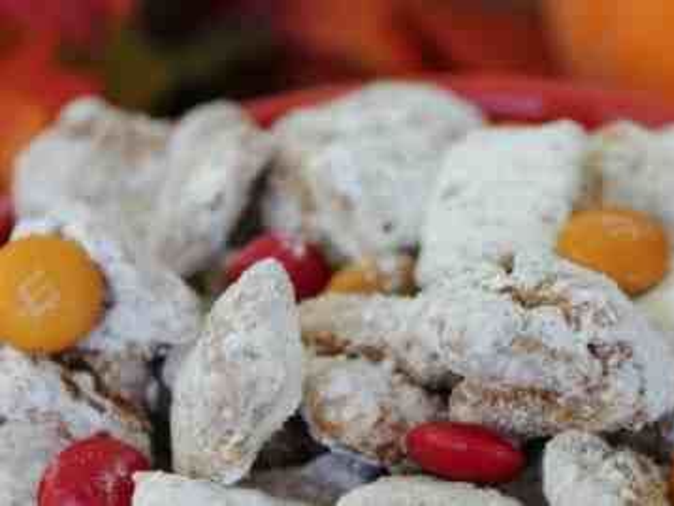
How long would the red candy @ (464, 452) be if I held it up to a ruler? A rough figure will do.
About 13 mm.

